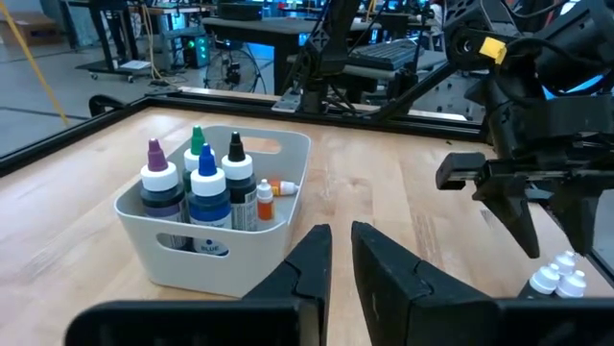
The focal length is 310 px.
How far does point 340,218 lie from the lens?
0.380 meters

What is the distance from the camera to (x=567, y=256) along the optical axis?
0.860 ft

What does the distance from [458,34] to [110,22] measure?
15.754ft

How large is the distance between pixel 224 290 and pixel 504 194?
271 millimetres

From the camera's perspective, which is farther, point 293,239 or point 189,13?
point 189,13

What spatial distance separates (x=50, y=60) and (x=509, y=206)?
609.1 centimetres

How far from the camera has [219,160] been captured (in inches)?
15.48

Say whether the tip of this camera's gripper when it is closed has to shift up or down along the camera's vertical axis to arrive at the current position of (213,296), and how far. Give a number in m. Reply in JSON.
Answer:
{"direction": "down", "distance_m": 0.086}

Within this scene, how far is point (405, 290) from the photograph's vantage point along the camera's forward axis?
0.199ft

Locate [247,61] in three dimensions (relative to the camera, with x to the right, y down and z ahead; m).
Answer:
(-0.681, -1.283, 3.449)

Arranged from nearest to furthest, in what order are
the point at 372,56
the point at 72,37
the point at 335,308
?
the point at 335,308, the point at 372,56, the point at 72,37

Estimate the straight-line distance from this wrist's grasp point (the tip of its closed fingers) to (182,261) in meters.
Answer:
0.191

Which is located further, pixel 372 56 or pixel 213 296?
pixel 372 56

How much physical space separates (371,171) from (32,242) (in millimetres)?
428

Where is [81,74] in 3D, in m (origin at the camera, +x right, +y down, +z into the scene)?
(-2.956, -1.321, 3.984)

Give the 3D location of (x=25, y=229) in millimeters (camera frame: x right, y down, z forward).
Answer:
(-305, 57, 331)

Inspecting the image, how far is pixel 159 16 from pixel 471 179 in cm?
474.8

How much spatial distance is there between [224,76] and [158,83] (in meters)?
1.041

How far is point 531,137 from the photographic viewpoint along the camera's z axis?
27.4 centimetres

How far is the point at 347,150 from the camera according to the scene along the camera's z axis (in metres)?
0.557

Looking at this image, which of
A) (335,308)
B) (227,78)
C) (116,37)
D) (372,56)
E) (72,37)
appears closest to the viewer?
(335,308)

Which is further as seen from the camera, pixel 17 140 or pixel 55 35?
pixel 55 35

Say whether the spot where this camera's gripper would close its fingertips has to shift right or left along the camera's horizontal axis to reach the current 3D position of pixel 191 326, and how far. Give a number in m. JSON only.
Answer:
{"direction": "left", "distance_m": 0.024}

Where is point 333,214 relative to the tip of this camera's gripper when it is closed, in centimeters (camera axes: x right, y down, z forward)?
(2.0, 2.8, 27.6)

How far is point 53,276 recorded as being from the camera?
280 mm

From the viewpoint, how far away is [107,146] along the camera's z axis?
515mm

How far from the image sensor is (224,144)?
1.278 ft
